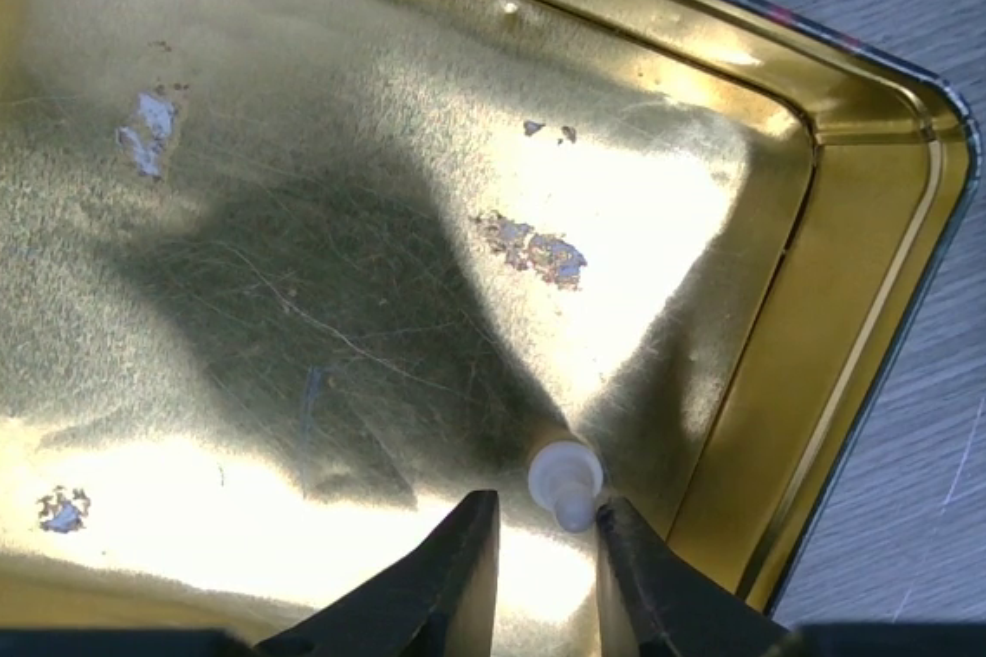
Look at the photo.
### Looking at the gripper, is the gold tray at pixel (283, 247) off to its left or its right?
left

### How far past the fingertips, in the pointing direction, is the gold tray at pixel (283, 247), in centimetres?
3.6 cm

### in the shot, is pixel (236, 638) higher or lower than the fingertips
lower

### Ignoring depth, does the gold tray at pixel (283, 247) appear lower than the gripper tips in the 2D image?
no

